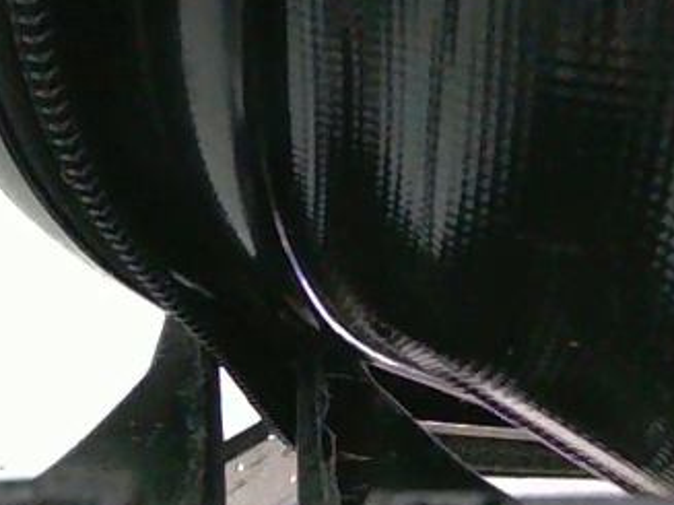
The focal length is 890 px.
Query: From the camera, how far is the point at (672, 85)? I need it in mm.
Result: 64 mm
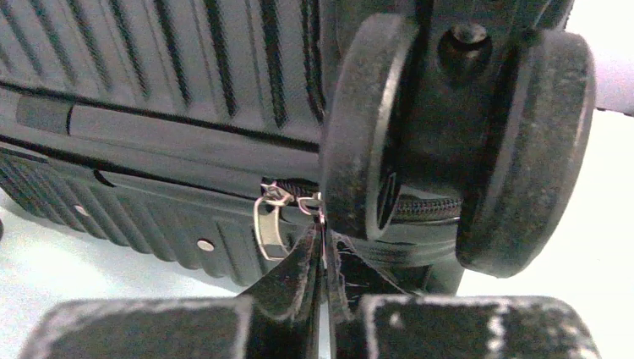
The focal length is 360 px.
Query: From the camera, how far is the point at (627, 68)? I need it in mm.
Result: 440 mm
